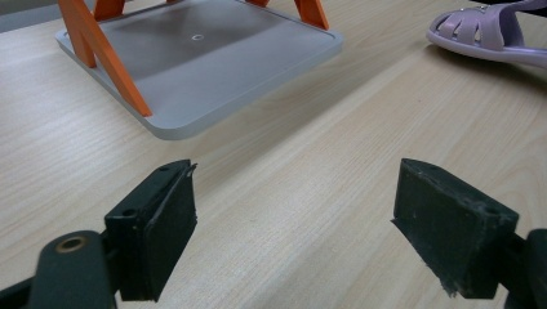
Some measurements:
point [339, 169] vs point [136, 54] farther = point [136, 54]
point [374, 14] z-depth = 409 millimeters
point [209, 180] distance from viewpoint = 187 millimeters
